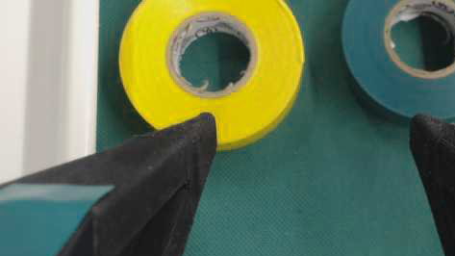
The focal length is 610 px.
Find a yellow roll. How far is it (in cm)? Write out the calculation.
Pixel: (202, 2)
Opposite edges: (126, 25), (299, 85)
Size in pixels = √((299 − 126)² + (85 − 25)²) = 183 px
True size ≈ 7.4 cm
Distance = focal length × true size ÷ size in pixels = 610 × 7.4 ÷ 183 = 24.7 cm
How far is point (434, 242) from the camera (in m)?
0.247
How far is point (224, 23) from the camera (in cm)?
25.5
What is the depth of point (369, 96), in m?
0.244
